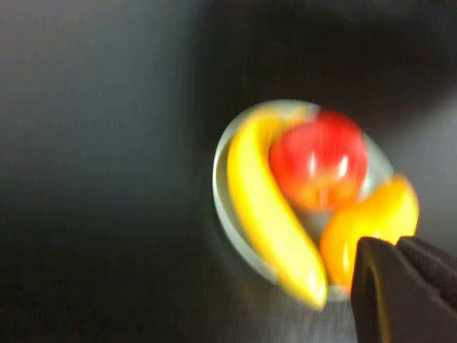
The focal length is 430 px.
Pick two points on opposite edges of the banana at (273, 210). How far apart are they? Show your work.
Physical size ≈ 16.3 cm
Edge pixels: (254, 111), (289, 292)
Size in pixels = √((289 - 254)² + (292 - 111)²) = 184 px
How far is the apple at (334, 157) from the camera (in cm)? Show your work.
Physical size ≈ 7.9 cm
Edge pixels: (281, 188), (364, 141)
Size in pixels = √((364 - 281)² + (188 - 141)²) = 95 px
Distance from the camera = focal length · physical size / size in pixels = 430 · 7.9 / 95 = 35.8 cm
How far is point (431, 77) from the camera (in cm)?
51.9
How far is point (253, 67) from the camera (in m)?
0.44
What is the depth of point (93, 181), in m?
0.33
